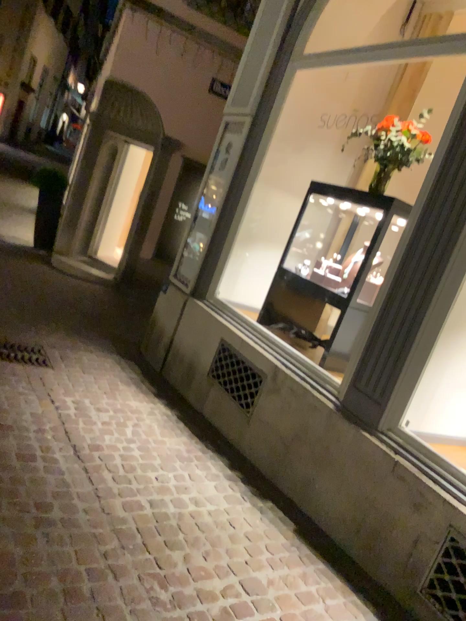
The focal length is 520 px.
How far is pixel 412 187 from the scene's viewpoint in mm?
4738

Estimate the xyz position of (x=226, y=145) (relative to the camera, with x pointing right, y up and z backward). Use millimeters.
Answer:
(-57, 1379, -4531)

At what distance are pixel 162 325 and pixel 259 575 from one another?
9.26 feet

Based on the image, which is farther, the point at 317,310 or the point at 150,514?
the point at 317,310

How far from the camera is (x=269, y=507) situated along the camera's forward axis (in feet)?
9.10

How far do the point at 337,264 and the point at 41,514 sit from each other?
310cm

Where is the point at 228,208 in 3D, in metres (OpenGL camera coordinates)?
(-0.03, 0.80, -4.37)

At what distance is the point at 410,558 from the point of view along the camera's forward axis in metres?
2.28

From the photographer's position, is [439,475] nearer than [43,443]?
Yes

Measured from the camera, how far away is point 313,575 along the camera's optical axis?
227cm

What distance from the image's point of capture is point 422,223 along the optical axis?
2711mm

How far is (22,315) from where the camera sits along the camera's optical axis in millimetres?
4871

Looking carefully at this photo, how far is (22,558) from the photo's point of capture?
6.18 ft

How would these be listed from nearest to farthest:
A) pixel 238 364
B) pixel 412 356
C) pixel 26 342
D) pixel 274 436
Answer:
pixel 412 356
pixel 274 436
pixel 238 364
pixel 26 342

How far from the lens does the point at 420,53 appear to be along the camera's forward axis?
2920 millimetres

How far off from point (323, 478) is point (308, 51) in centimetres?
326

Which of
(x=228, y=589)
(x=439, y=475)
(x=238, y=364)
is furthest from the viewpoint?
(x=238, y=364)

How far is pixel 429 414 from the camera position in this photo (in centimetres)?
271

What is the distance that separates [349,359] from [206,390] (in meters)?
1.27

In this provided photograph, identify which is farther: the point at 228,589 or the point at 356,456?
the point at 356,456

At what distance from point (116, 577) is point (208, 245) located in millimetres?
2993

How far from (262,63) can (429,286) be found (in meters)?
2.72

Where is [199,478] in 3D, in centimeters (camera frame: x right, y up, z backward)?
(-19, -97, -289)
